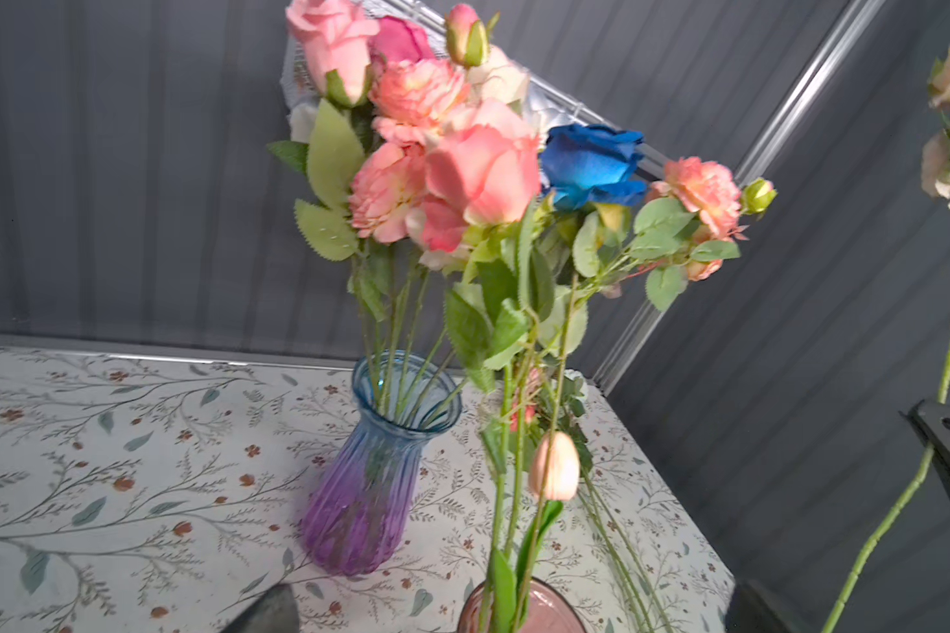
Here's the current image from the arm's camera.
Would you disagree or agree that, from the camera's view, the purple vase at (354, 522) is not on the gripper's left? disagree
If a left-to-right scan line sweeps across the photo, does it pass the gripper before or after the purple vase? after
